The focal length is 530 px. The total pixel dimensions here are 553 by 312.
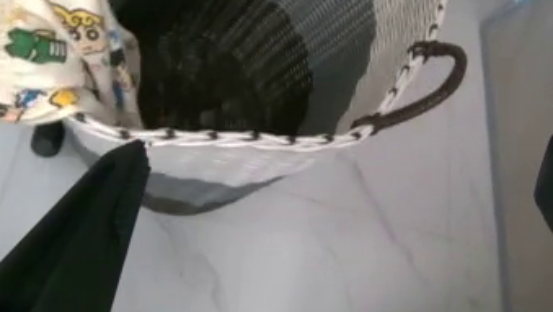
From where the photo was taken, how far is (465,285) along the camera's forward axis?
1.061m

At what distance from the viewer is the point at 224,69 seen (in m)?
0.952

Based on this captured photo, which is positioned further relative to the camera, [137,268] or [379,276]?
[379,276]

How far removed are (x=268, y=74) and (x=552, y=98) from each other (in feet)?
2.133

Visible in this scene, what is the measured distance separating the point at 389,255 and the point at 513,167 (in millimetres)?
392

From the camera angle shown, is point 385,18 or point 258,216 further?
point 258,216

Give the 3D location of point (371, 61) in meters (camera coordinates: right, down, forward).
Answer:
(0.124, -0.123, 0.687)

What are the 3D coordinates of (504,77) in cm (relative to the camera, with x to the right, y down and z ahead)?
(55.1, -18.9, 125.2)

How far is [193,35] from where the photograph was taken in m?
0.918

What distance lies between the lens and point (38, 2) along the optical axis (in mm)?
351

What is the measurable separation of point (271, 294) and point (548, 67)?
80.3cm

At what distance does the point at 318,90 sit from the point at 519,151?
599 millimetres

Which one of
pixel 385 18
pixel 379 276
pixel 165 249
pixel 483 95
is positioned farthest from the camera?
pixel 483 95

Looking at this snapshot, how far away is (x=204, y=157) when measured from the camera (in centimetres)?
45.5

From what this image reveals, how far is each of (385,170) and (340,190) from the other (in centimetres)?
12.1

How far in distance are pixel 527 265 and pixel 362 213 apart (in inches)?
15.20

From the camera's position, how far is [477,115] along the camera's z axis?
1.218 meters

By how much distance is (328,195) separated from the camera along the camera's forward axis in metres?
0.978

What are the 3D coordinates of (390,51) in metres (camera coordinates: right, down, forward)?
(0.140, -0.128, 0.646)

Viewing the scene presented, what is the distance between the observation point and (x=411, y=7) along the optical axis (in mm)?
660

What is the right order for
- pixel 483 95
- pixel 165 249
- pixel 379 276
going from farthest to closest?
1. pixel 483 95
2. pixel 379 276
3. pixel 165 249

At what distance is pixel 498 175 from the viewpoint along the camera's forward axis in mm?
1178
